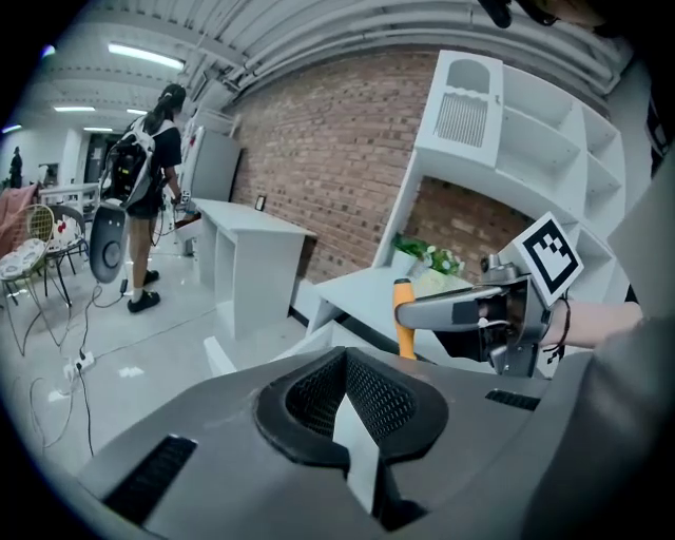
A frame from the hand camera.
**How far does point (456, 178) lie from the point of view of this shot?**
About 58.1 cm.

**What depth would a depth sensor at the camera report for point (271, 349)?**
The depth is 94.9 cm.

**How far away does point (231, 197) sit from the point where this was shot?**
About 177.1 cm from the camera.

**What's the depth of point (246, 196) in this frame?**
Point (246, 196) sits about 157.4 cm away.

